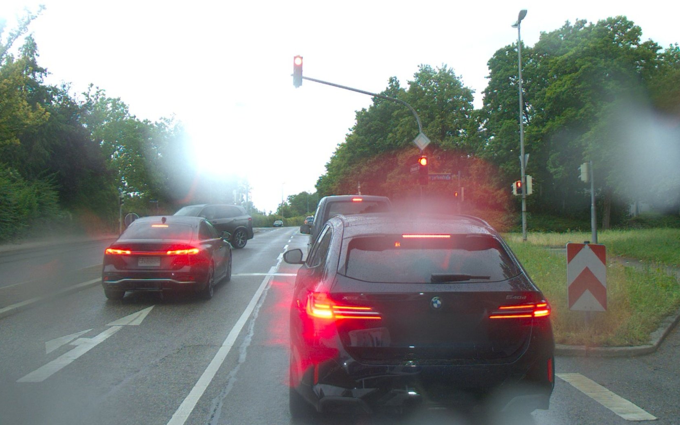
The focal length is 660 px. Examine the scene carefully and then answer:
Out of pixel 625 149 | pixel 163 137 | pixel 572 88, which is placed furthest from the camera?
pixel 163 137

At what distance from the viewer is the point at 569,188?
48.4m

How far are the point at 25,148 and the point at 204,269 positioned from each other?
29125 mm

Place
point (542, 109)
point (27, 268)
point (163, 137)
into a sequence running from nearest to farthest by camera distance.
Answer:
point (27, 268)
point (542, 109)
point (163, 137)

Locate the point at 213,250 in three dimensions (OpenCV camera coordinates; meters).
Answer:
(-2.20, 0.63, 11.40)

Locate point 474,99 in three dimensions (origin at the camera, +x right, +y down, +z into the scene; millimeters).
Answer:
(12375, -9924, 60708)

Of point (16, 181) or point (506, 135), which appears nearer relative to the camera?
point (16, 181)

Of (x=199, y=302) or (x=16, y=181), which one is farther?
(x=16, y=181)

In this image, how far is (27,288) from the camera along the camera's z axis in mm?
12415

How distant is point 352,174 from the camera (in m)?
65.8

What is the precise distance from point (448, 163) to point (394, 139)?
6.45 meters

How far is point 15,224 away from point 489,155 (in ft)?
105

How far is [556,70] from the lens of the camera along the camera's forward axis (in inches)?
1801

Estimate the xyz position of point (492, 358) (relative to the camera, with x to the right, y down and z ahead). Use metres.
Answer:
(0.96, 0.88, 4.16)

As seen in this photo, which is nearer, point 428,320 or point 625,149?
point 428,320

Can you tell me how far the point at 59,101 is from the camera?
40.9 meters

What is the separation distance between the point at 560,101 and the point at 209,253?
38.5m

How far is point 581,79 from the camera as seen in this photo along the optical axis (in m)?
47.6

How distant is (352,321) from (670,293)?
7034 mm

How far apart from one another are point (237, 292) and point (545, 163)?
3921cm

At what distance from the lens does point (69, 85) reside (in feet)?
138

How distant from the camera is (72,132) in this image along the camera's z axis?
38.3m

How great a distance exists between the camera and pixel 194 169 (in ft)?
257
